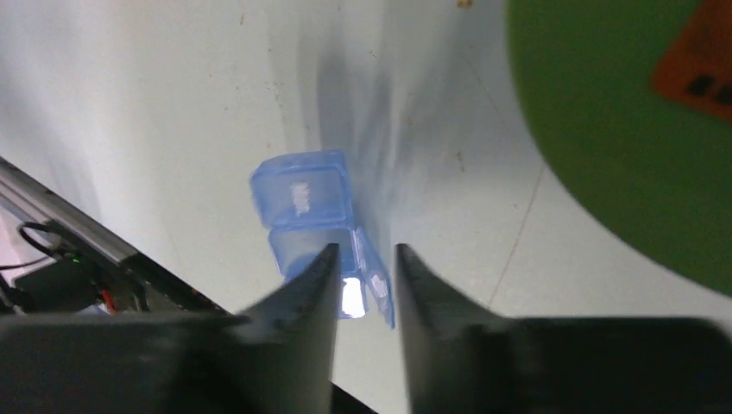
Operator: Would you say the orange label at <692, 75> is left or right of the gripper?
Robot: Pretty sure it's right.
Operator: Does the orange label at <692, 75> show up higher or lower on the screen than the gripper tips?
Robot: The orange label at <692, 75> is higher in the picture.
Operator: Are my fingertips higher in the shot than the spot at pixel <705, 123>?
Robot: No.
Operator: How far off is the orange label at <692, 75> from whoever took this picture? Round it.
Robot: That's 10 cm.
